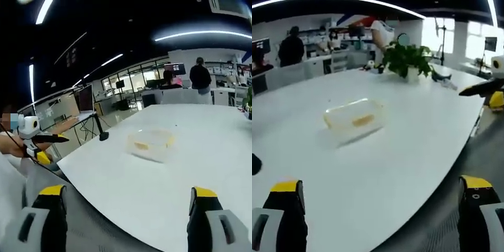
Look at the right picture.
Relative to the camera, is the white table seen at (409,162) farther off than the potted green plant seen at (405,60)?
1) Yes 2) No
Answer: 2) No
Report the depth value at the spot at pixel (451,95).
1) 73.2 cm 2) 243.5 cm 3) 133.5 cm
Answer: 1) 73.2 cm
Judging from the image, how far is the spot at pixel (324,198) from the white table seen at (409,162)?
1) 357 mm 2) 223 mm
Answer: 2) 223 mm
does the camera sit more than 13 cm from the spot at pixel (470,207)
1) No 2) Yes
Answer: 1) No
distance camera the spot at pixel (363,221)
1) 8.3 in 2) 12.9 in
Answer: 1) 8.3 in
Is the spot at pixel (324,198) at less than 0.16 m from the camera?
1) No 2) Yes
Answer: 1) No
